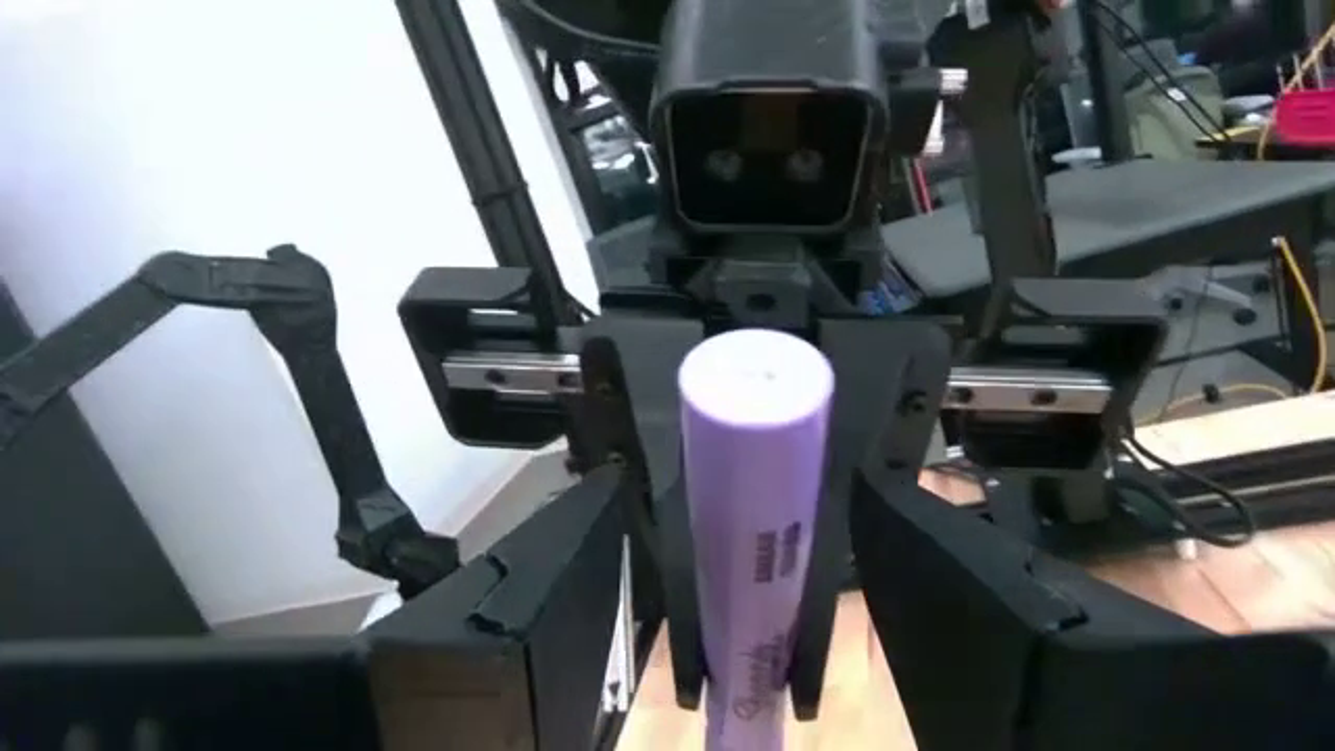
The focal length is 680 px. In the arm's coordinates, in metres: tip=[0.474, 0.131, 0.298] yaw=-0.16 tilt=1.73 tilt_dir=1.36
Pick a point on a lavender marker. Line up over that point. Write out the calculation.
Lavender marker: at (754, 376)
Spot straight below the gripper: (795, 635)
Error right in the image ≈ 0.006 m (measured parallel to the ground, though from here the point appears left of the landing spot)
Error up in the image ≈ -0.021 m (measured parallel to the ground, though from here the point appears above the landing spot)
Image right, in the arm's axes = (cos(yaw), sin(yaw)) = (cos(-0.16), sin(-0.16)) = (0.987, -0.159)
Image up, in the arm's axes = (-sin(yaw), cos(yaw)) = (0.159, 0.987)
Move = error right × image right + error up × image up = 0.006 × (0.987, -0.159) + (-0.021) × (0.159, 0.987) = (0.003, -0.022) m
Target = tip + move = (0.474, 0.131) + (0.003, -0.022) = (0.477, 0.109) m
Distance to move = √(0.003² + (-0.022)²) = 0.022 m
Lined up to begin with (within 0.02 m)? 0.022 ≥ 0.02, so no
